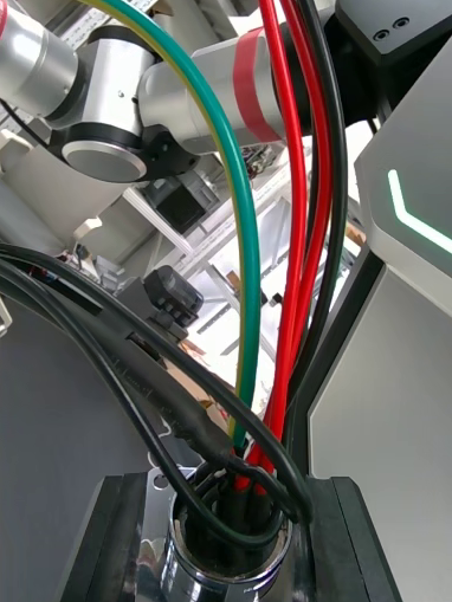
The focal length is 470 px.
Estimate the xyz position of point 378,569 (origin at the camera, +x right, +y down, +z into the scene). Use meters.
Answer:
(0.030, 0.053, 0.092)

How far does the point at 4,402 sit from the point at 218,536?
1.86 metres

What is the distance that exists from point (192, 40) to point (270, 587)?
309.8 centimetres

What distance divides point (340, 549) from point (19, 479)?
1681 millimetres

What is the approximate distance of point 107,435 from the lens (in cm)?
214.3

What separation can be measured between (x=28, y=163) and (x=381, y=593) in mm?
2351

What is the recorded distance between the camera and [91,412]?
217.7cm

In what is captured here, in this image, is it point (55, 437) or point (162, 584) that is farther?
point (55, 437)

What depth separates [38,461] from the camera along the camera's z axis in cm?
166.1

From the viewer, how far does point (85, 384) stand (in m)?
2.32

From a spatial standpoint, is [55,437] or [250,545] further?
[55,437]

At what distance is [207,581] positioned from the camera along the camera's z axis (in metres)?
0.09

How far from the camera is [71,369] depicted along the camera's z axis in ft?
7.57

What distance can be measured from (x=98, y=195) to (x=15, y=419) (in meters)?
1.03

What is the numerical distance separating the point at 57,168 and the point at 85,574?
7.483ft

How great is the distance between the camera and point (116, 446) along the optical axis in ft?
7.04

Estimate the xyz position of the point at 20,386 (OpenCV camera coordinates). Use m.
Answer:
(-0.820, 0.340, 1.886)

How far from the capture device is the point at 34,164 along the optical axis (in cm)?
213.3

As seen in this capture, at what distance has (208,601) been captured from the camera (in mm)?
90

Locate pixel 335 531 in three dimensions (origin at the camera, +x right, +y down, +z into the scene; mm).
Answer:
(23, 49, 99)
